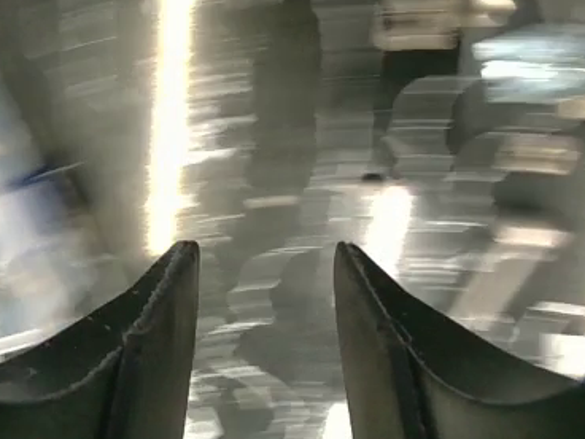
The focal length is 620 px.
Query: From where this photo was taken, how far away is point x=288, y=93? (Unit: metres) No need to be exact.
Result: 0.20 metres
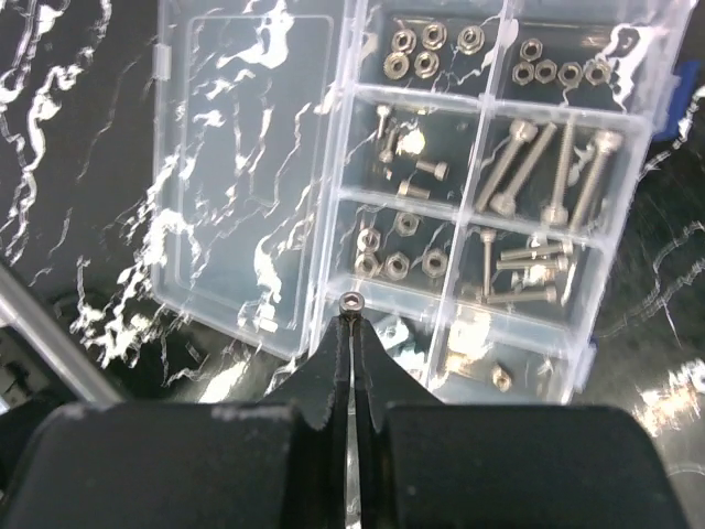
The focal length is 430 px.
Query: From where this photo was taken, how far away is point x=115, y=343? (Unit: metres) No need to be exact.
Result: 0.35 metres
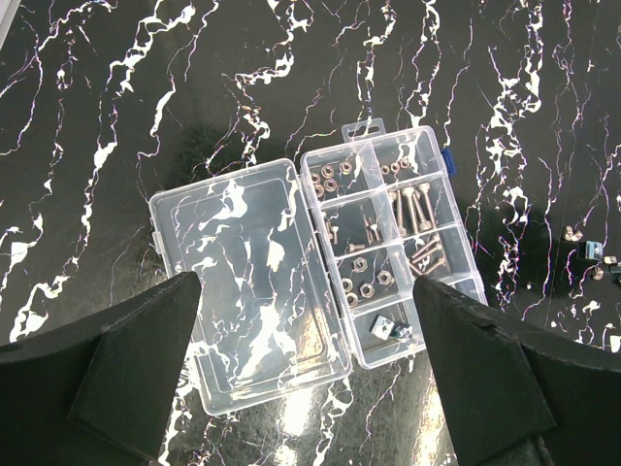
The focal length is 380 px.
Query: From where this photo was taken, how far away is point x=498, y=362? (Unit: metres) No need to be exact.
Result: 0.09 metres
